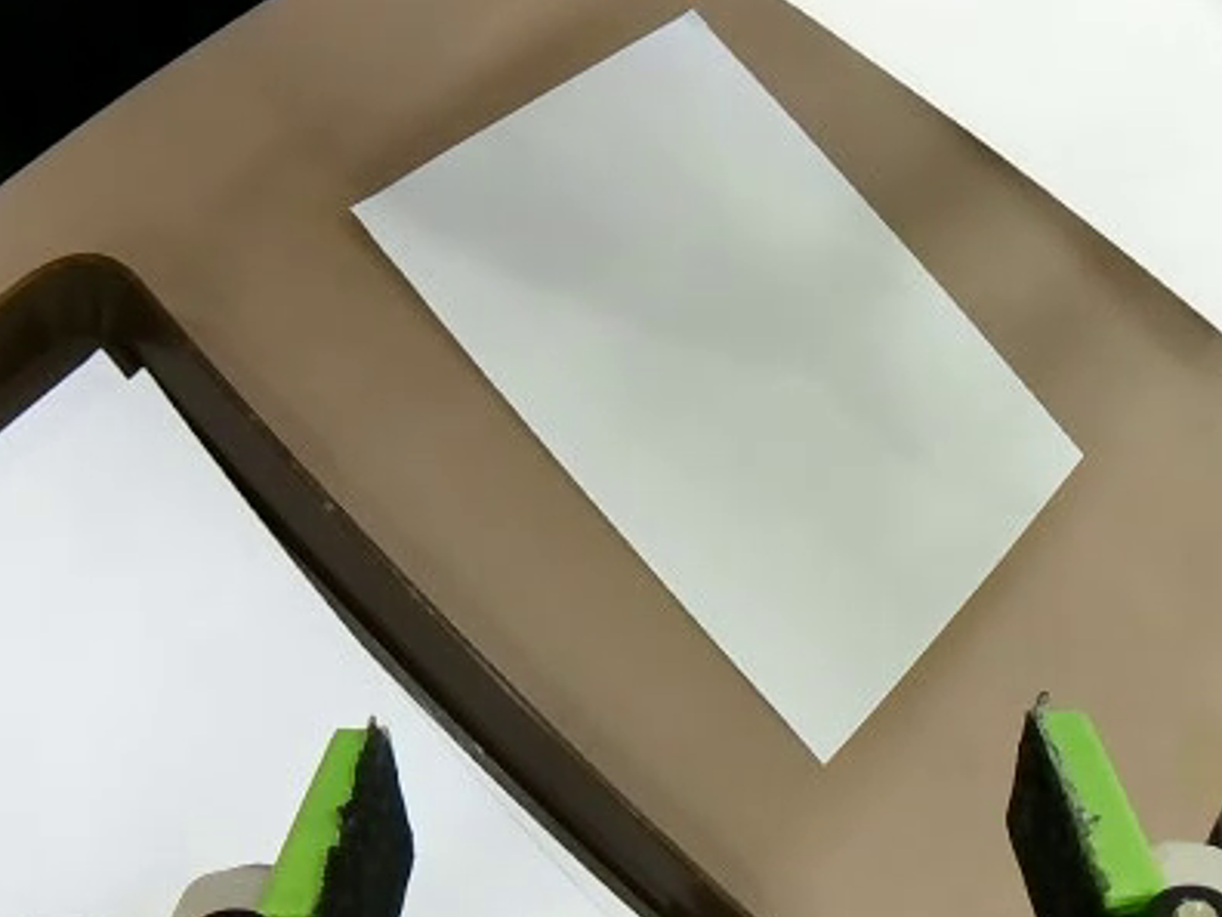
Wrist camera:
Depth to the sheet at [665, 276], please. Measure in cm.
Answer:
48.1 cm.
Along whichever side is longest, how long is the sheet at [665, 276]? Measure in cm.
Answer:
29.4 cm.
